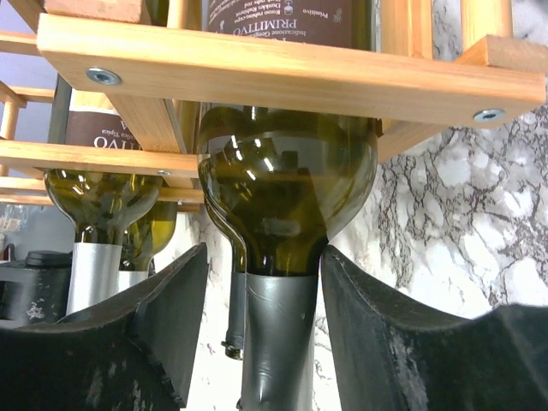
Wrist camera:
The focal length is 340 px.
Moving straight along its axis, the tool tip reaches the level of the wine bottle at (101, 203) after 2.4 inches.
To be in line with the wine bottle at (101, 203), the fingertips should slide 4.2 inches to the left.
